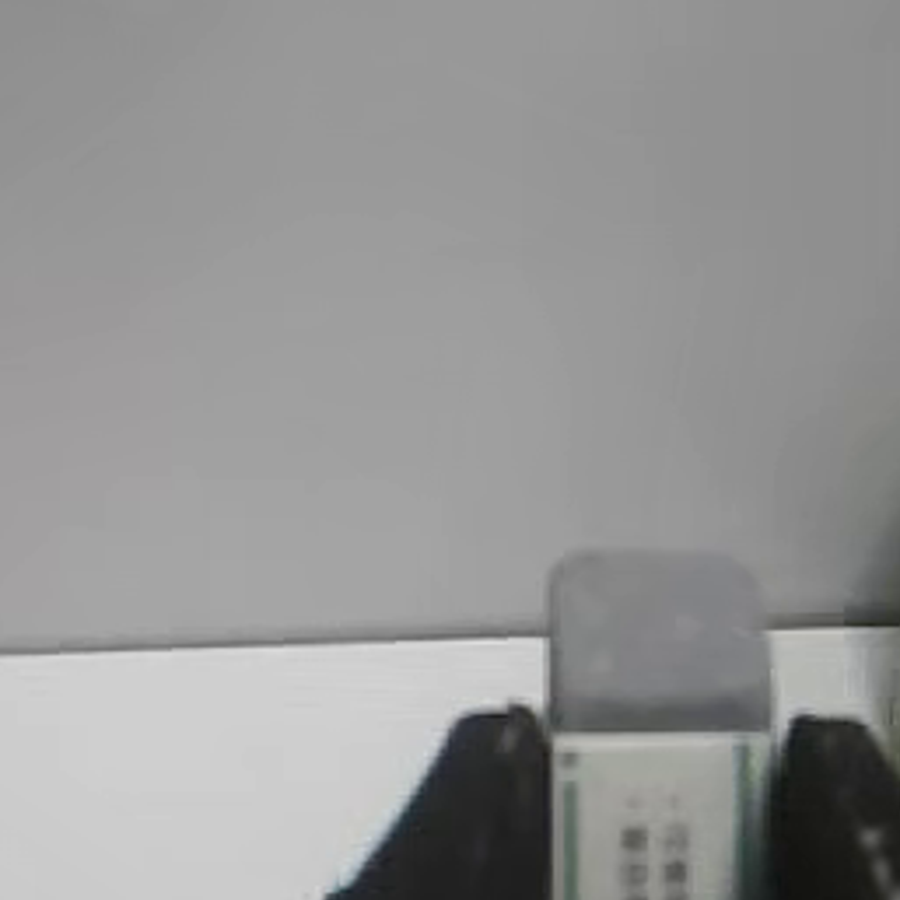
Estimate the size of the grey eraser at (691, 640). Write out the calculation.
Physical span ≈ 1.4 cm
Edge pixels: (551, 640), (768, 640)
Span in the image = 768 - 551 = 217 px
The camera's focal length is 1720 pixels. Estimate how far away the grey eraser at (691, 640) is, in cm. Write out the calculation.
Distance = focal length * physical span / span in the image = 1720 * 1.4 / 217 = 11.1 cm
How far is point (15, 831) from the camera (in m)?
0.29
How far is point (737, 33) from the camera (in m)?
0.29
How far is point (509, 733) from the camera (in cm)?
11.4
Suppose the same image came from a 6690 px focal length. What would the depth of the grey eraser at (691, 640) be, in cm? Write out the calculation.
Distance = focal length * physical span / span in the image = 6690 * 1.4 / 217 = 43.2 cm
